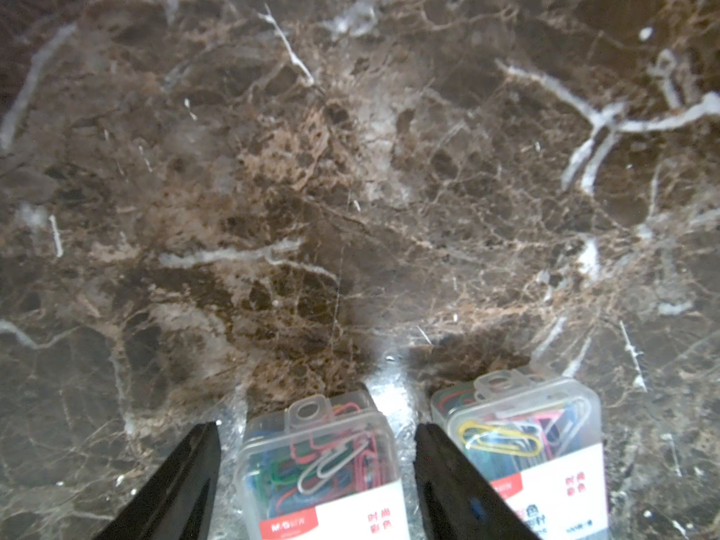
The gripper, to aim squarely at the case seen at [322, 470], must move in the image down.
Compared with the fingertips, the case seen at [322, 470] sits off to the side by 2 mm to the right.
